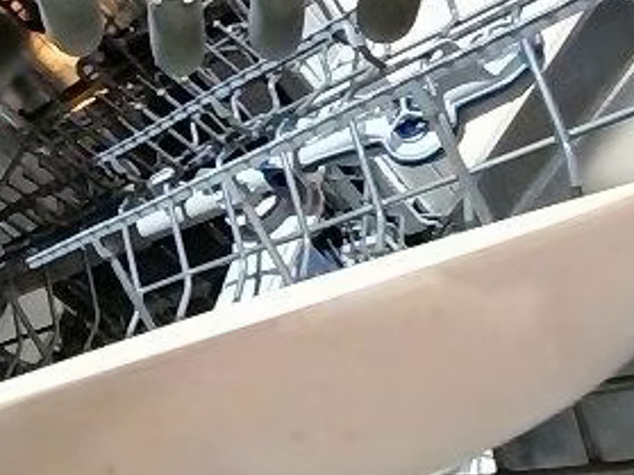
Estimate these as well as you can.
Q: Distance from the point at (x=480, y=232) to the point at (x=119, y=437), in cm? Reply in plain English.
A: Somewhere around 4.9 cm.
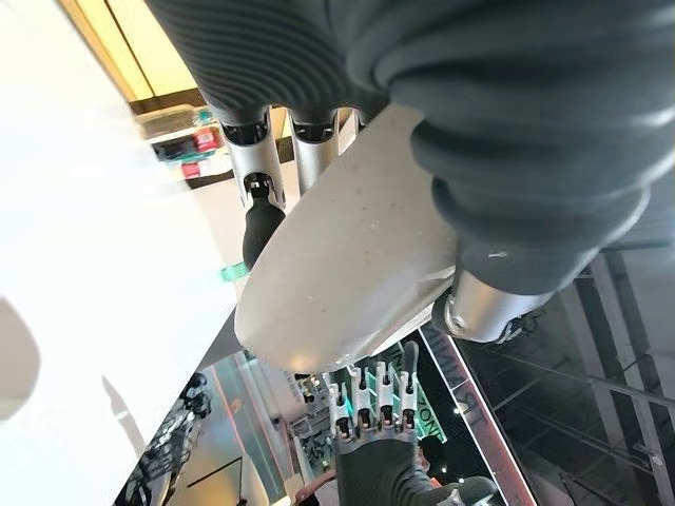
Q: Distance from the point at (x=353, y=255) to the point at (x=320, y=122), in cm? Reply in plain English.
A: Somewhere around 6.1 cm.
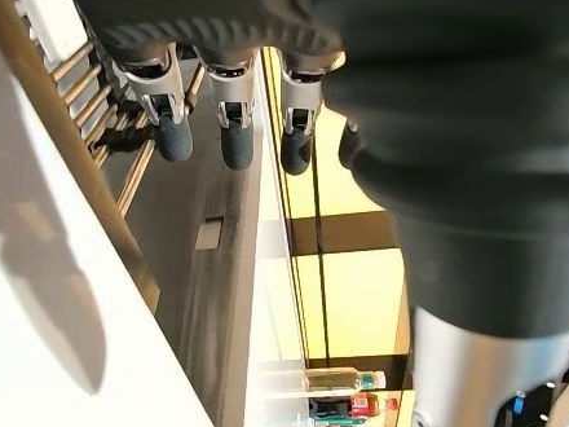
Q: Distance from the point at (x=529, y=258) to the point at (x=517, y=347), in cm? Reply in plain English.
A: Somewhere around 1.7 cm.
